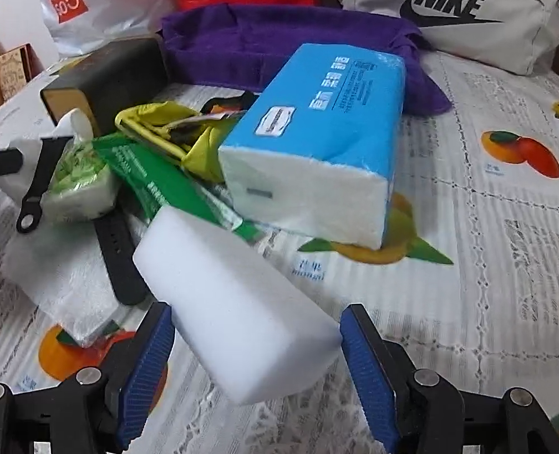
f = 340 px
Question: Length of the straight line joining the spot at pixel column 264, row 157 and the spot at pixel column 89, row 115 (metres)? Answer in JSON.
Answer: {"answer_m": 0.201}

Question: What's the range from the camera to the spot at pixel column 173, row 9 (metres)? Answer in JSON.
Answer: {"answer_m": 0.490}

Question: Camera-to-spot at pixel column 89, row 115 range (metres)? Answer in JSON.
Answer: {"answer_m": 0.262}

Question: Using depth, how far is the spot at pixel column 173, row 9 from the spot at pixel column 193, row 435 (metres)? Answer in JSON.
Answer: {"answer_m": 0.615}

